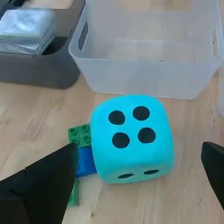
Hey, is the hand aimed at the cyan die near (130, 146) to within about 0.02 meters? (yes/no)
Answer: no
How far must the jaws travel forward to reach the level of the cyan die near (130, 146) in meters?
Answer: 0.07 meters
